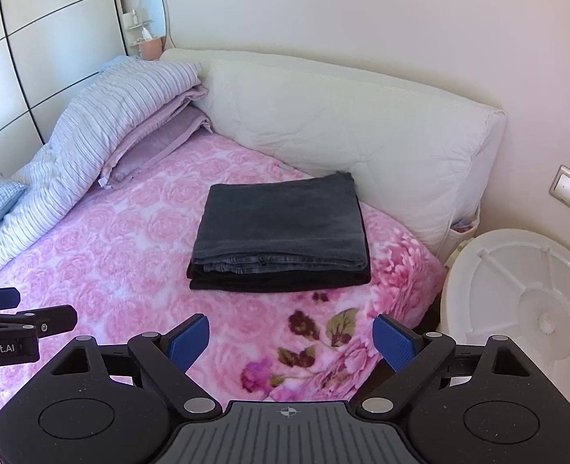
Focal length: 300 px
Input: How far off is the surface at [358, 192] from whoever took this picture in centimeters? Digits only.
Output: 66.7
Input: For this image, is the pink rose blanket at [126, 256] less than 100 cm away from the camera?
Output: yes
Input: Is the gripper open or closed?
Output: It is open
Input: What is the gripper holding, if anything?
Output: The gripper is not holding anything.
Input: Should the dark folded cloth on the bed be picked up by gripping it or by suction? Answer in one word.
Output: Gripping
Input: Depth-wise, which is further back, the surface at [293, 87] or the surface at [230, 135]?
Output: surface at [230, 135]
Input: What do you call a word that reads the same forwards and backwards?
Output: A word that reads the same in both directions is called a palindrome.
